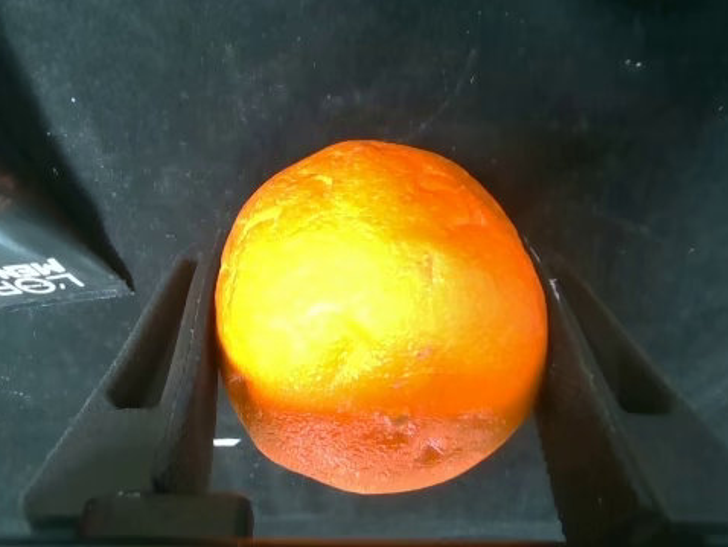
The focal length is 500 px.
Prompt: Quick one: is the orange at (379, 310) under 80 mm wide?
a: Yes
b: No
Response: a: Yes

Prompt: What's the depth to the orange at (379, 310)?
a: 79 mm
b: 23 mm
c: 43 mm
d: 145 mm
Response: a: 79 mm

